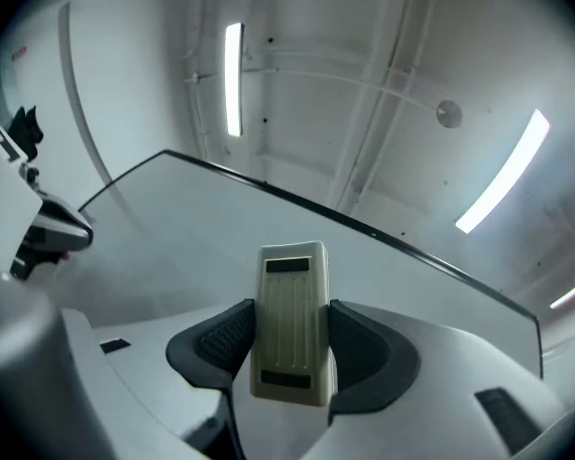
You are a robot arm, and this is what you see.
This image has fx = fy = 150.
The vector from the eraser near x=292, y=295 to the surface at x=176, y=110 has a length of 3.07 metres.
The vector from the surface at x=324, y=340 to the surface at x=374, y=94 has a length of 1.80 metres.
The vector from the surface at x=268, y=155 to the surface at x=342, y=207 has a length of 1.36 metres.
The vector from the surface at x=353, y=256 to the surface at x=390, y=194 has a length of 2.10 metres.
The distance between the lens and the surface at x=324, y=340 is 0.08 metres.
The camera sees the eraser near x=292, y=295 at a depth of 0.10 metres.
